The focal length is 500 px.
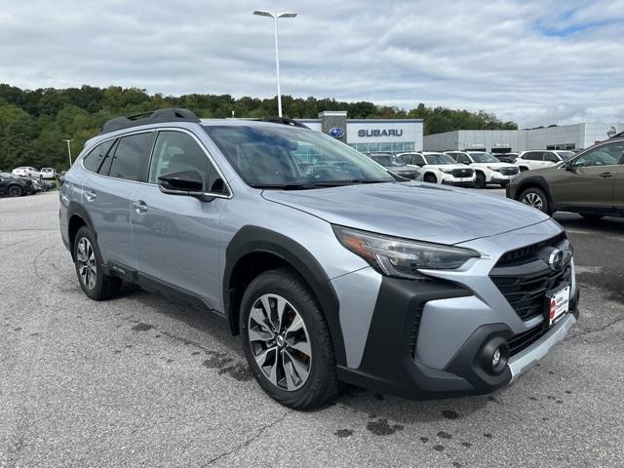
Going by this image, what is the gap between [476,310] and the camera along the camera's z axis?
2.30m

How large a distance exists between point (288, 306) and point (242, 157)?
120cm

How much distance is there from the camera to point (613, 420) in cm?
274

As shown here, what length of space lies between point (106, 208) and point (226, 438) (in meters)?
2.63

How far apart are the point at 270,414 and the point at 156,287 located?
62.1 inches

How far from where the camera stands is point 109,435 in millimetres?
2684

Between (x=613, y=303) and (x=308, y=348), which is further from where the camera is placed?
(x=613, y=303)

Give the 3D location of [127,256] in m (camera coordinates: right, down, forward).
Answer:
(-1.57, 0.19, 4.22)

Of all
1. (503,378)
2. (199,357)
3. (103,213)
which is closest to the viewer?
(503,378)

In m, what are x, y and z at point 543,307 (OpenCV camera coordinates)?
(1.23, 0.39, 2.64)

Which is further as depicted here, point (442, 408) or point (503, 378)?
point (442, 408)

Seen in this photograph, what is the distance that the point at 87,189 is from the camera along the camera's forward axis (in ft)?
15.9

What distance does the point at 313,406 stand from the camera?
2.78m

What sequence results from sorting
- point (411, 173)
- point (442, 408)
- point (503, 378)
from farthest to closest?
point (411, 173) > point (442, 408) > point (503, 378)

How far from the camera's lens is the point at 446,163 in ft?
73.5

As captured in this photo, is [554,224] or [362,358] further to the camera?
[554,224]

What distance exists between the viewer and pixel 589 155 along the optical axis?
860 centimetres

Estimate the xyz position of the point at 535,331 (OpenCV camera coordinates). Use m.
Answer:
(1.18, 0.51, 2.64)

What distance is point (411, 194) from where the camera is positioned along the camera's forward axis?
3.28 metres

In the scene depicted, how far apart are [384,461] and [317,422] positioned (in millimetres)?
482

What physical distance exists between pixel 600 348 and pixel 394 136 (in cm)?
5065

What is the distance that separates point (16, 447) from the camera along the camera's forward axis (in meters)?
2.59

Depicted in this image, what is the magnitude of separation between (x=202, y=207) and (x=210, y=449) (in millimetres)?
1516
